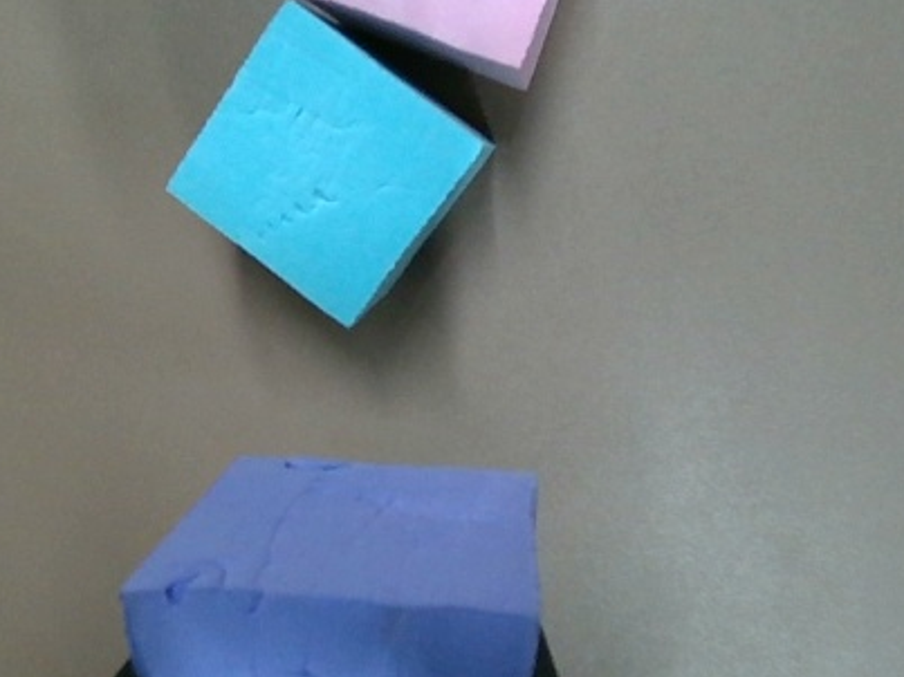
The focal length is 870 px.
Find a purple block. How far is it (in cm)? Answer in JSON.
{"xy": [333, 624], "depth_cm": 12.1}
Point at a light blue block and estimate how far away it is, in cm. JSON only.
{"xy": [328, 164], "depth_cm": 21.9}
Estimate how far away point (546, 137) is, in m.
0.27
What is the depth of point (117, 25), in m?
0.28
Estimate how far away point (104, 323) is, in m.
0.30
